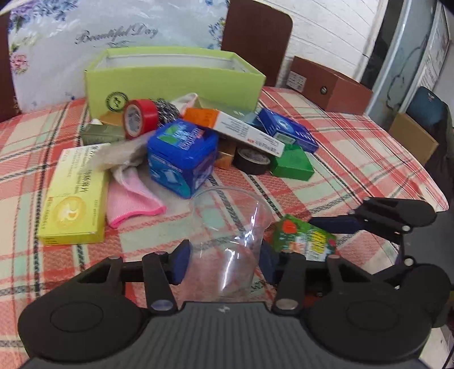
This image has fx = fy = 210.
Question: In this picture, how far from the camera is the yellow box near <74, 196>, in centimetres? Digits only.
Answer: 16.4

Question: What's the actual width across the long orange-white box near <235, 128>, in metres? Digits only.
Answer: 0.021

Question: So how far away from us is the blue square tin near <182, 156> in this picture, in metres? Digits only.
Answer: 0.180

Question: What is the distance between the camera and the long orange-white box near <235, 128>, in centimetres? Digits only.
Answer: 20.9

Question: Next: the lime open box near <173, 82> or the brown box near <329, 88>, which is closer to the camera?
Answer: lime open box

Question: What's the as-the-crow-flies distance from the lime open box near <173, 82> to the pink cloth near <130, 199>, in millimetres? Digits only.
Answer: 184

